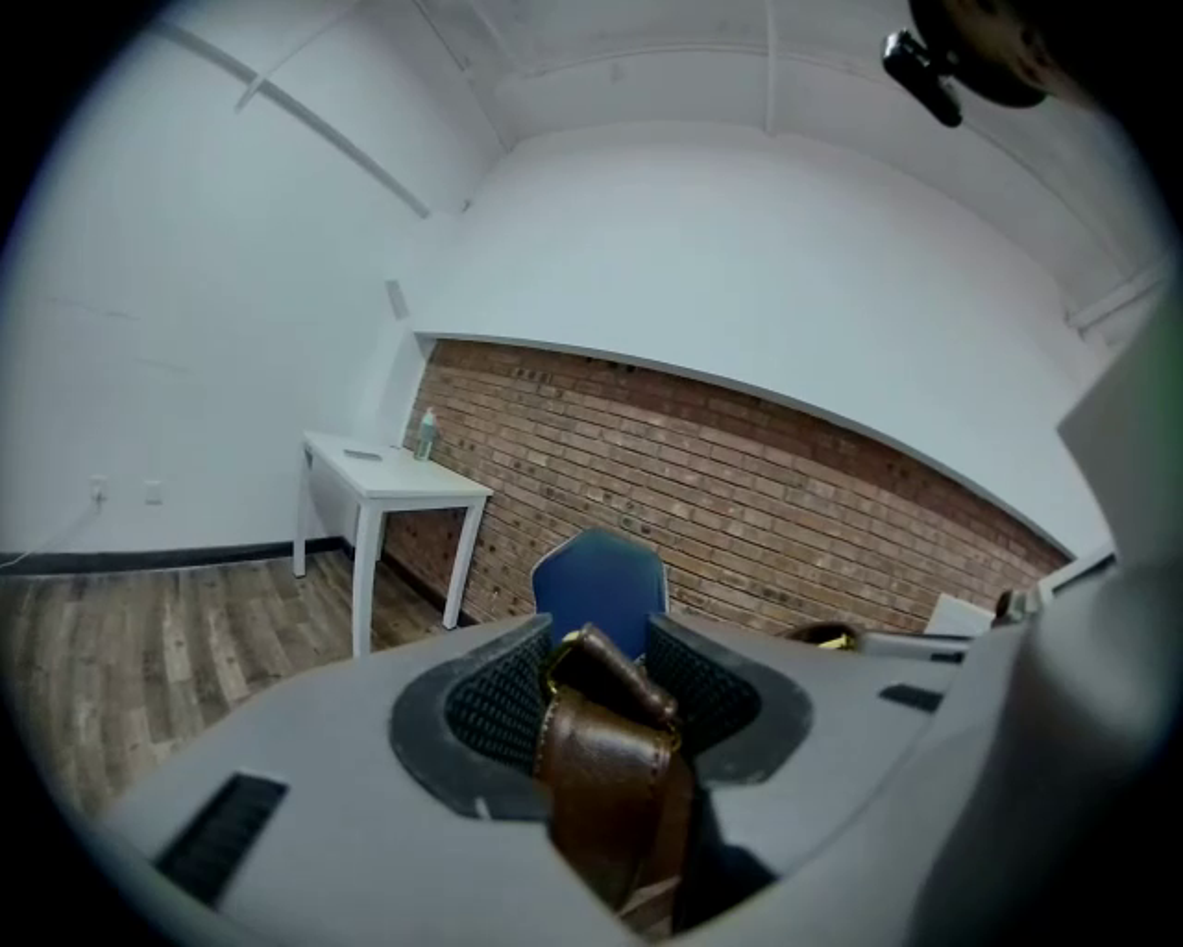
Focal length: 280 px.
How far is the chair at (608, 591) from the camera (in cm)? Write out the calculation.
Physical span ≈ 43.3 cm
Edges: (533, 574), (668, 606)
Span in the image = √((668 − 533)² + (606 − 574)²) = 139 px
Depth = focal length × physical span ÷ span in the image = 280 × 43.3 ÷ 139 = 87.2 cm
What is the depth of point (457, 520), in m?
1.289
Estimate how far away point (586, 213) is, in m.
1.032
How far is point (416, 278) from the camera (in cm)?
126.0
